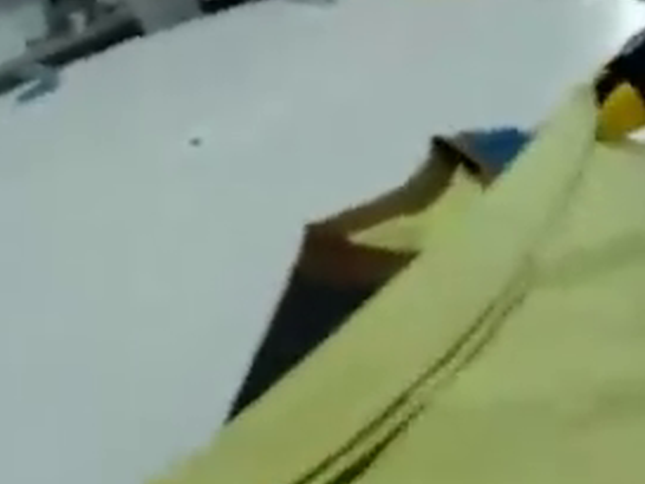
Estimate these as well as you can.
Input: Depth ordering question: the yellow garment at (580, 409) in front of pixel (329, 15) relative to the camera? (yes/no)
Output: Yes.
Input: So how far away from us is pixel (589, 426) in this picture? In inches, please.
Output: 5.2 inches.
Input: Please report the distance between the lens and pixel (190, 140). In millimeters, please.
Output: Pixel (190, 140) sits about 369 millimeters away.
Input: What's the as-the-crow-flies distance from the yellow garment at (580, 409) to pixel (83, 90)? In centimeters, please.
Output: 64.4 centimeters
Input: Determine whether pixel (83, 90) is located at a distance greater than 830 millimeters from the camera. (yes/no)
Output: No.
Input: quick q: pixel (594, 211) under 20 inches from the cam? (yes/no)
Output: Yes.
